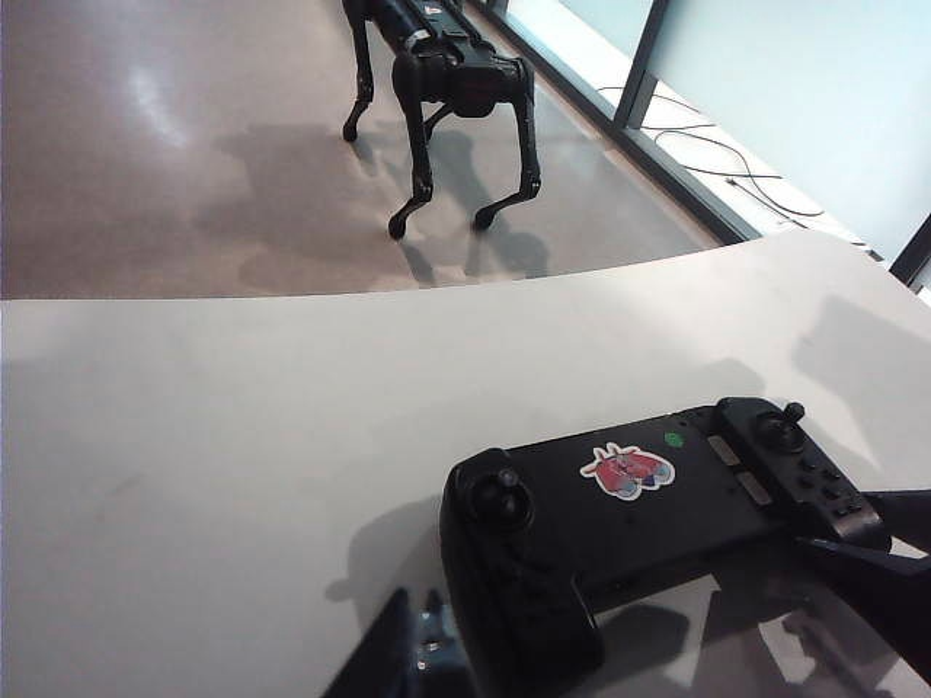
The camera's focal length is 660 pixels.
[request] Is the gap between the fingertips and the black remote control at (x=640, y=538) smaller than 0.1 m?
[reply] No
